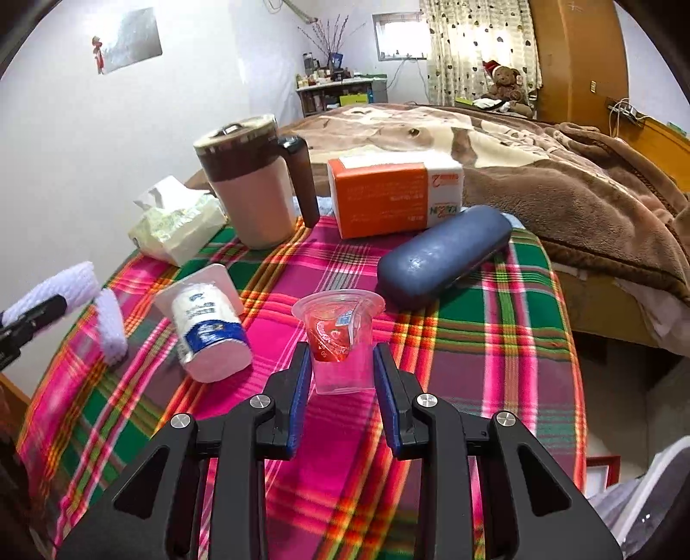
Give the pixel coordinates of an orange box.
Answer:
[395,196]

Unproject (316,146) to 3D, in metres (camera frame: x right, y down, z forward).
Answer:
(-0.069, -0.449, 0.774)

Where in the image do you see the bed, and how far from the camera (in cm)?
(539, 172), 39.1 cm

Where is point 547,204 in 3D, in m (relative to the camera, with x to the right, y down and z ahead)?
(0.374, -0.145, 0.347)

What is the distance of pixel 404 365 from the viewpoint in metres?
0.164

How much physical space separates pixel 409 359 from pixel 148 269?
34.9 cm

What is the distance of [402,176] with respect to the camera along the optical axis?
22.3 cm

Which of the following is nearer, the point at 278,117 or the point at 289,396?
the point at 289,396

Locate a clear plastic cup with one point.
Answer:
(341, 340)

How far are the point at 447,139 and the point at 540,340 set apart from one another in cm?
73.7

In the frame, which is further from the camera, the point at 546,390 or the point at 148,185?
the point at 148,185

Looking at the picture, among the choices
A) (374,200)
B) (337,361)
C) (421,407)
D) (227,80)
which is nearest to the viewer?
(421,407)

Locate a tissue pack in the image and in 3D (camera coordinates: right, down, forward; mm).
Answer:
[177,231], at (-193, -66, 272)

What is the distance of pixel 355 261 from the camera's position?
24.5 centimetres

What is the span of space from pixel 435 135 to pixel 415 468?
857 millimetres

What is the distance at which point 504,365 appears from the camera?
5.74 inches

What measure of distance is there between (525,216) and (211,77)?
177.8cm

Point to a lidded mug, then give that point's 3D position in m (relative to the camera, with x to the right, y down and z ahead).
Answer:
(255, 190), at (-0.080, -0.092, 0.237)

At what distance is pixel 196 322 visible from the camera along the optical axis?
0.151 metres

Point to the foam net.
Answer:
[56, 289]

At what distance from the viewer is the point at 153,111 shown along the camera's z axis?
89.8 centimetres

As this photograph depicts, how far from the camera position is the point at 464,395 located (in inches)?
5.47

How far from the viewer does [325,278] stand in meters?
0.235
